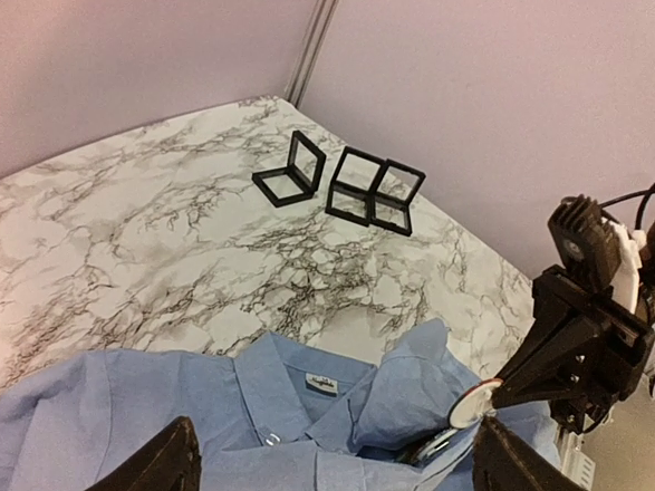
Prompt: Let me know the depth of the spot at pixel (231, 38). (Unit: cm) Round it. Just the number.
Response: 58

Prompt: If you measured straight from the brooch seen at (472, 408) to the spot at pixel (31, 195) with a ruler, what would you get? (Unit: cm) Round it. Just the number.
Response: 52

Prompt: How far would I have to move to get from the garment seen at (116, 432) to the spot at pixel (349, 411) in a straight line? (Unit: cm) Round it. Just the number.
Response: 20

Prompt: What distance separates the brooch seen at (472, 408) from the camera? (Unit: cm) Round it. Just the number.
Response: 20

